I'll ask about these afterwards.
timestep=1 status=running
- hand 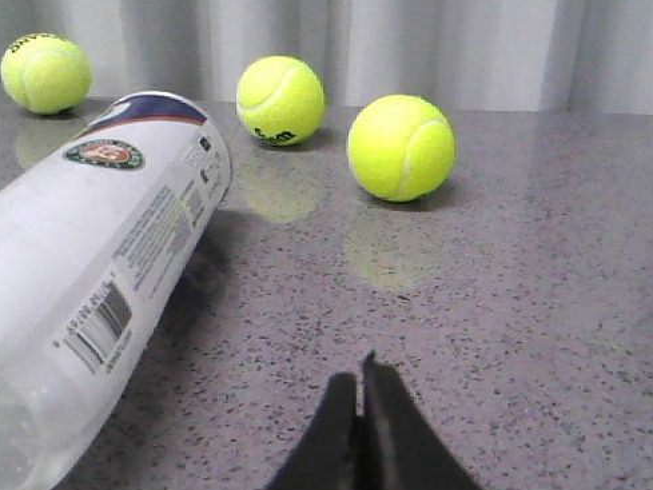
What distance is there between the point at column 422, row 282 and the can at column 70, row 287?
0.18 m or so.
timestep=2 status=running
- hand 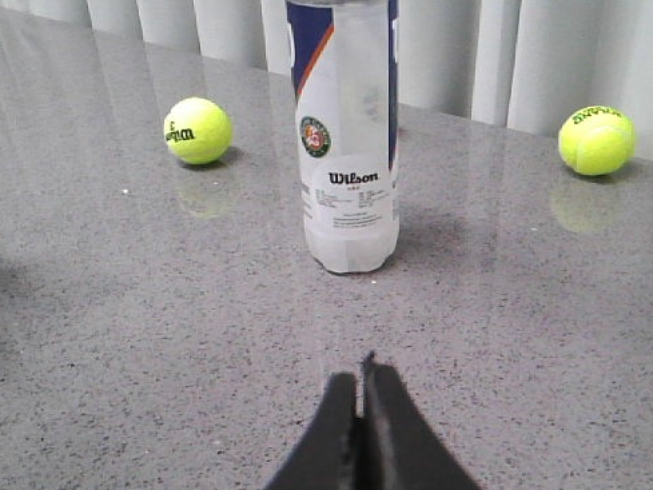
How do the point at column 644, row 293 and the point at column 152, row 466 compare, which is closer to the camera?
The point at column 152, row 466 is nearer the lens.
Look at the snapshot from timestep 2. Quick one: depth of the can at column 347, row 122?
Looks like 0.44 m.
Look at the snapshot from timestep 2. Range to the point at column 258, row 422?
The depth is 0.39 m.
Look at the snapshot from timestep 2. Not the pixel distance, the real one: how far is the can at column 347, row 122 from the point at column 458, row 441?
Just about 0.21 m.
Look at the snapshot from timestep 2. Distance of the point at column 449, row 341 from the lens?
0.44 m, roughly.
